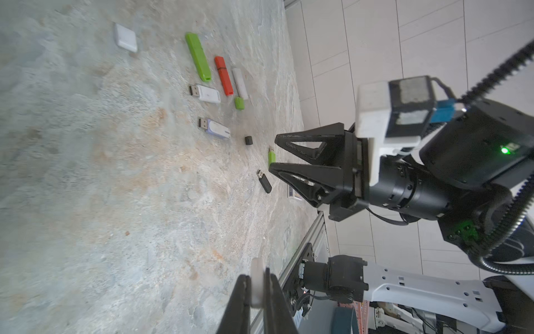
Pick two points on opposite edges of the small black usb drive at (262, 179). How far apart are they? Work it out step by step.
Real size ≈ 5.0 cm
Endpoints: (258, 170), (269, 192)
Size in pixels = sqrt((269 - 258)^2 + (192 - 170)^2) = 25 px
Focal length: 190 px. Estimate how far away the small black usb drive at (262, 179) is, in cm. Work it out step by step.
Depth = focal length * real size / size in pixels = 190 * 5.0 / 25 = 38.0 cm
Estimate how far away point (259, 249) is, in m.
0.34
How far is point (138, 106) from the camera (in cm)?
18.9
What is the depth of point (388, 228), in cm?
65.5
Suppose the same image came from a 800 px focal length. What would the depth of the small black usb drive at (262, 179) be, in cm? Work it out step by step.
Depth = focal length * real size / size in pixels = 800 * 5.0 / 25 = 160.0 cm
